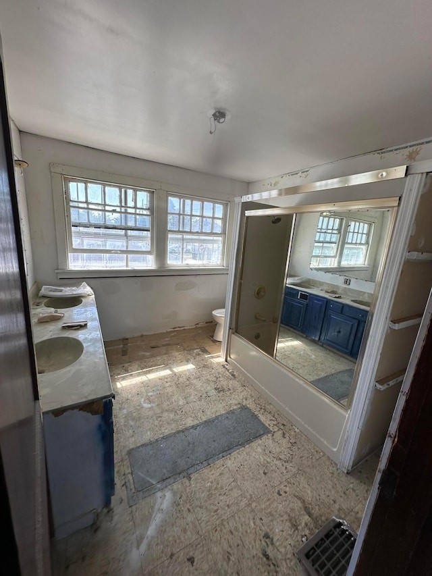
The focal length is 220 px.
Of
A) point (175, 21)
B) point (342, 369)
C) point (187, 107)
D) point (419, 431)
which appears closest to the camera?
point (419, 431)

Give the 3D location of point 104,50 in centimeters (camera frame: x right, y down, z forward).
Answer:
(-57, -122, 115)

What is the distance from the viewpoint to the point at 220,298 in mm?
3793

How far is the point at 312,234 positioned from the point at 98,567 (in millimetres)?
2985

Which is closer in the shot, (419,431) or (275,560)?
(419,431)

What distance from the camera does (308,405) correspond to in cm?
175

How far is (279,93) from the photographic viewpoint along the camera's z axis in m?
1.38

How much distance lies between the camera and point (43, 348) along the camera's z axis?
1.47 m

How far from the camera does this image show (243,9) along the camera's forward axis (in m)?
0.90

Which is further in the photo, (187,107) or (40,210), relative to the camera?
(40,210)

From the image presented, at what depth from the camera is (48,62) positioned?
1.25 m

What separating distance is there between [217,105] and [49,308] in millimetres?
2063

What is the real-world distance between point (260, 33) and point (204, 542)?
2.40 meters

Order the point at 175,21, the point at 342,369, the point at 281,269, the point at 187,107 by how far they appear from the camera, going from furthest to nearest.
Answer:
the point at 281,269 → the point at 342,369 → the point at 187,107 → the point at 175,21

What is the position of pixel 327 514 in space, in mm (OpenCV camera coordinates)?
(626, 1267, 1258)

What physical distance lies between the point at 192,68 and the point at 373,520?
6.43ft

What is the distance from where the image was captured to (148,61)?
121cm

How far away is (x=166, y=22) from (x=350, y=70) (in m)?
0.93

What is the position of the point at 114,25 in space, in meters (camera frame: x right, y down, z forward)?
(-0.46, -1.18, 1.01)

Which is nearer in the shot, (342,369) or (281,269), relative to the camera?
(342,369)

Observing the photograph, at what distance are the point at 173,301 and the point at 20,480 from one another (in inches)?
121

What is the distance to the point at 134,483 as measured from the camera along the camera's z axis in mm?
1348

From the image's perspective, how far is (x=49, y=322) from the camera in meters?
1.71
